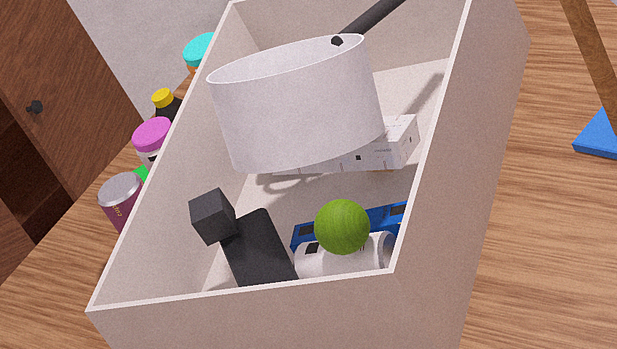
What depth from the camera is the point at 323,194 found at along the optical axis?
2055 millimetres

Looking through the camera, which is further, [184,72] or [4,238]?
[184,72]

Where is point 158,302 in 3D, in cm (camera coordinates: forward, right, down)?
(174.8, -17.1, 14.5)

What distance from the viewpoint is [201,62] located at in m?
2.111

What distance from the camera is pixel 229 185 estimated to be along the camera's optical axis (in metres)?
2.116

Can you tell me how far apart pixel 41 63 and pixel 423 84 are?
1111 millimetres

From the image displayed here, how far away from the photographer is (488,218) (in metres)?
1.876

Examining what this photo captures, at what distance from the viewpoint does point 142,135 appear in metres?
2.080

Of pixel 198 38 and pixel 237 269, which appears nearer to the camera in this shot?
pixel 237 269

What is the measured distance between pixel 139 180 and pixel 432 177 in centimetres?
48.1

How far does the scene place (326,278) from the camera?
5.419 ft

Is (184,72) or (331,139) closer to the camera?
(331,139)

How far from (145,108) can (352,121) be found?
194.0cm

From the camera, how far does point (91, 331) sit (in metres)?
2.054

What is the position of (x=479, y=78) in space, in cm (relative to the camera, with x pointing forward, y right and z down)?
(192.0, 21.4, -11.9)

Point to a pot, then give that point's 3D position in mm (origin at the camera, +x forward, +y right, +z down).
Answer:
[300,99], at (1788, -9, -87)

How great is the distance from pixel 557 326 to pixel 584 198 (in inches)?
7.97

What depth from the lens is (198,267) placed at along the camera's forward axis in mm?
2015

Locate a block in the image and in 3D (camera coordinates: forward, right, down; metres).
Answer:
(212, 217), at (1.898, -0.118, 0.053)
